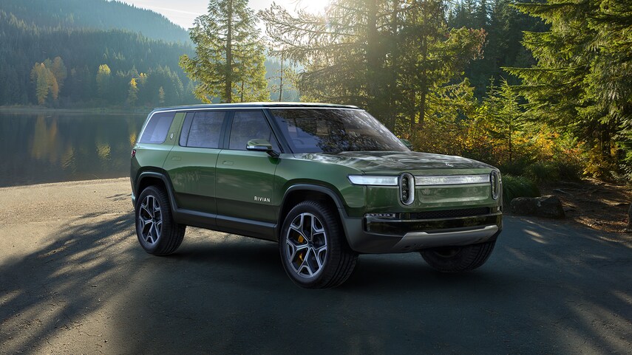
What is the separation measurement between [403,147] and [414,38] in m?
14.5

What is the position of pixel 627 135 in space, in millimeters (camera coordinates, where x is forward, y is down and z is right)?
(14453, -998, 7372)

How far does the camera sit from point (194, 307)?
5.78 m

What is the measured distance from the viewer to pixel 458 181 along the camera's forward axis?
5.97 m

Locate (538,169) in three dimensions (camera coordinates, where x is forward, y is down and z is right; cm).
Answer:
(1816, -24, 662)

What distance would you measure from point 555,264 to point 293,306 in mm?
3994

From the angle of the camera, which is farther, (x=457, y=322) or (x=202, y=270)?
(x=202, y=270)

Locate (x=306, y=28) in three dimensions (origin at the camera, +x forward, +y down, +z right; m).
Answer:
(22.34, -5.47, -0.35)

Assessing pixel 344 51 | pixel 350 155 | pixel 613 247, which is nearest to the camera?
pixel 350 155

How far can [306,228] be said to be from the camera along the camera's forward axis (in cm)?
626

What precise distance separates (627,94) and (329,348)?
36.6ft

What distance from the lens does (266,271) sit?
7328 millimetres

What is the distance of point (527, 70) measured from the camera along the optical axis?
63.7 feet

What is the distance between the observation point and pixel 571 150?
20.8 metres

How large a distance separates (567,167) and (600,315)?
578 inches

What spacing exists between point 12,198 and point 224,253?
1123 cm

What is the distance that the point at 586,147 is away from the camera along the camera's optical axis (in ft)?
63.5

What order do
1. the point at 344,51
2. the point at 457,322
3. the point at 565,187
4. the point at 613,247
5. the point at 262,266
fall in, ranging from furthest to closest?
the point at 344,51 > the point at 565,187 > the point at 613,247 > the point at 262,266 > the point at 457,322

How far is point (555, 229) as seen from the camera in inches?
441

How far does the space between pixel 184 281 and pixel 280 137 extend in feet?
6.43

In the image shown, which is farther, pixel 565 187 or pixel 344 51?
pixel 344 51

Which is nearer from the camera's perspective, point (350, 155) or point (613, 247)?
point (350, 155)

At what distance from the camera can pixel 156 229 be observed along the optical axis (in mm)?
8359
